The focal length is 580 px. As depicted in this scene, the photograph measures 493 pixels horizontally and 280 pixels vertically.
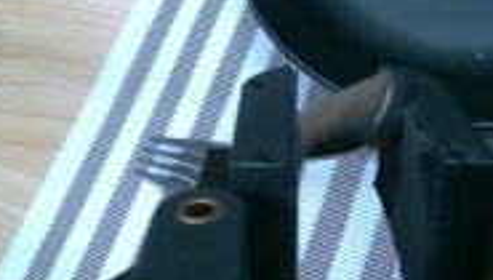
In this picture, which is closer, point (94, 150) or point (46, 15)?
point (94, 150)

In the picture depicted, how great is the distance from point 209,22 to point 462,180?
213mm

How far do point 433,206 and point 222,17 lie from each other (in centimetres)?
21.0

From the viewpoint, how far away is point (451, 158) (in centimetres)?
7.5

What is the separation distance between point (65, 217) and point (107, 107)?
52mm

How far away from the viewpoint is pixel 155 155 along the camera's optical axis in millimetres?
258

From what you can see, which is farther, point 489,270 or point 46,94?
point 46,94

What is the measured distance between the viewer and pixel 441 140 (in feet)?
0.262

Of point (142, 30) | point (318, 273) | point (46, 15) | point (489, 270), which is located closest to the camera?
point (489, 270)

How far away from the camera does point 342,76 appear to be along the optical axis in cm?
21.5

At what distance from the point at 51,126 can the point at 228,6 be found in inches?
4.01

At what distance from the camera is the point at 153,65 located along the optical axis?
0.908ft

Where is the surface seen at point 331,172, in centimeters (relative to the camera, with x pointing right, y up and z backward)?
(3.4, -1.2, -22.9)

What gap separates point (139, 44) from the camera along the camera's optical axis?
0.283 meters

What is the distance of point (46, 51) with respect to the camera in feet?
0.995

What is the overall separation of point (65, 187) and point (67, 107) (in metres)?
0.040

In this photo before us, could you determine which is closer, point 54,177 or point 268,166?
point 268,166

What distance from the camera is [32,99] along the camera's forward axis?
0.294 metres

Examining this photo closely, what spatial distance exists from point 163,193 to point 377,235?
0.296 feet

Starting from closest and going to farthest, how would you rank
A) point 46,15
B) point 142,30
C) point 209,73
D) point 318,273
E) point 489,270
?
point 489,270
point 318,273
point 209,73
point 142,30
point 46,15

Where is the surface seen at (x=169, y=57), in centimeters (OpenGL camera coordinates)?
(-3.6, 3.9, -27.5)

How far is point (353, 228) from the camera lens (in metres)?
0.220

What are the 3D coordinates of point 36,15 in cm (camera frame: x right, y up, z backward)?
(-11.3, 6.8, -31.5)
